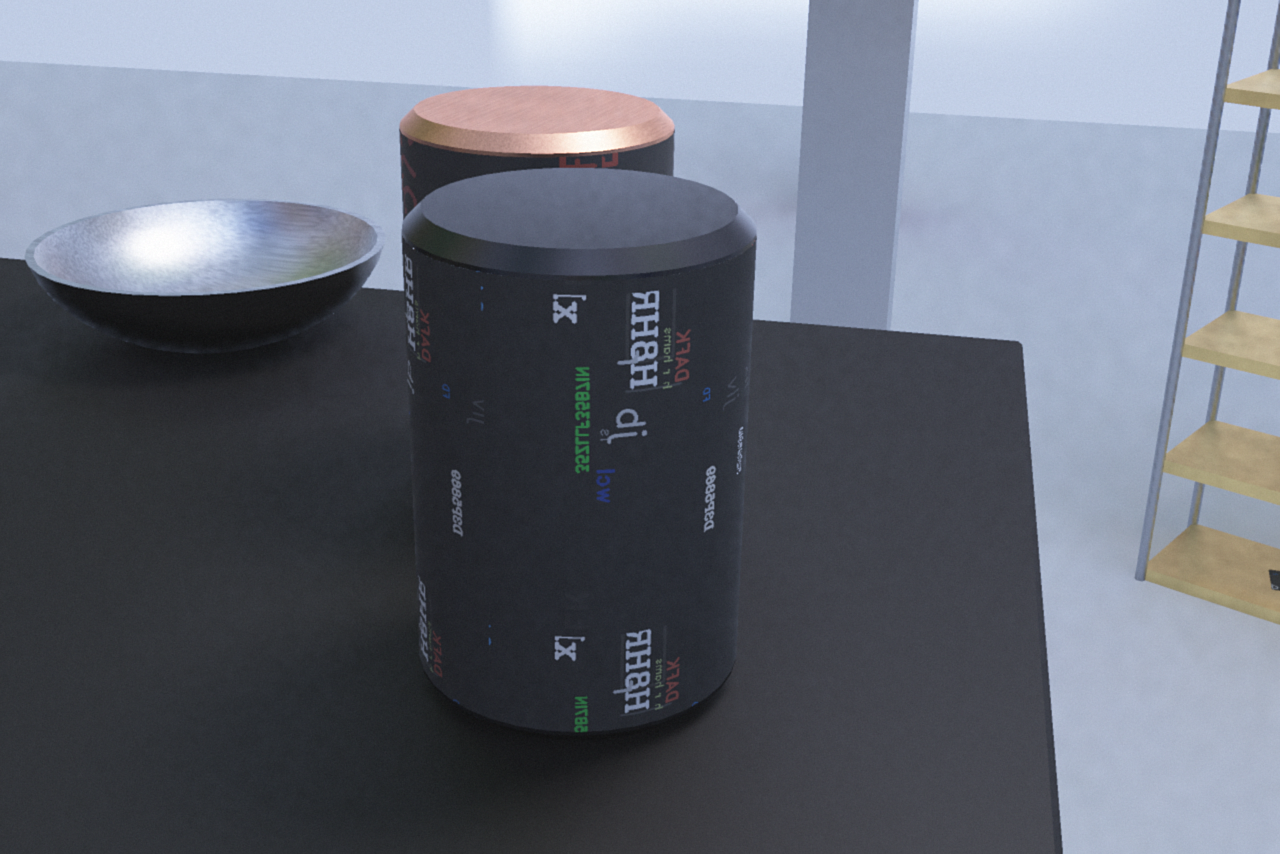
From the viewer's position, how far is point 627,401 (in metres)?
0.298

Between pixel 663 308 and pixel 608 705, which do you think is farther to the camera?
pixel 608 705

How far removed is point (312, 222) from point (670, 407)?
1.139 ft

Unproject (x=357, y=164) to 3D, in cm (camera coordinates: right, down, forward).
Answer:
(-71.8, -66.7, 389.7)

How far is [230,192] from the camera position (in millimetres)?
3613

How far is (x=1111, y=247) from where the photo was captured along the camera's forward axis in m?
3.314

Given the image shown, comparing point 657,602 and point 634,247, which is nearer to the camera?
point 634,247

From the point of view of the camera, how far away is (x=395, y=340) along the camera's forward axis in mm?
565

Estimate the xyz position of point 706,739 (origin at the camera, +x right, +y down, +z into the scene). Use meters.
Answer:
(0.014, 0.068, 0.333)

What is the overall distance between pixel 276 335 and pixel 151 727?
22.8 centimetres

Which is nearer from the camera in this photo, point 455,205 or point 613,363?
point 613,363

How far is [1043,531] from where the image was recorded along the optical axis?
203.7 centimetres

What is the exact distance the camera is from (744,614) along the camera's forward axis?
1.258 ft

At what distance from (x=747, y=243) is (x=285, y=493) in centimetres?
19.2

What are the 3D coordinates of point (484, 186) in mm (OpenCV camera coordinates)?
(-34, -52, 332)

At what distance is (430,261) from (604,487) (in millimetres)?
56

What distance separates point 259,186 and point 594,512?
3.533 m

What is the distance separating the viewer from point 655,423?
30.2 cm

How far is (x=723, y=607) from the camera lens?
0.336 m

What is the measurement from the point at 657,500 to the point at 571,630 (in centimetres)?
3.3

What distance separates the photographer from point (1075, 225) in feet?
11.406
